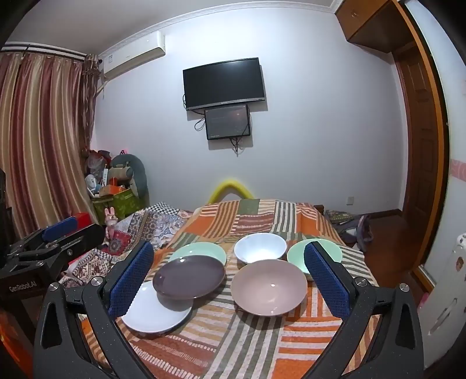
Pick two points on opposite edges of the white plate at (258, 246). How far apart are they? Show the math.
Physical size ~ 14.7 cm
Edges: (234, 251), (286, 243)
Size in the image = sqrt((286 - 234)**2 + (251 - 243)**2) = 53 px
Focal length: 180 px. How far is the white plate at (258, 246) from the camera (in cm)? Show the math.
Depth = focal length * physical size / size in the image = 180 * 14.7 / 53 = 49.9 cm
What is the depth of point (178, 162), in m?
1.757
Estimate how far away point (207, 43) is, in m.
1.347
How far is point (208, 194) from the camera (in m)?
1.806
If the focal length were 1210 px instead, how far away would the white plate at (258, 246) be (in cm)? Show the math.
Depth = focal length * physical size / size in the image = 1210 * 14.7 / 53 = 335.6 cm
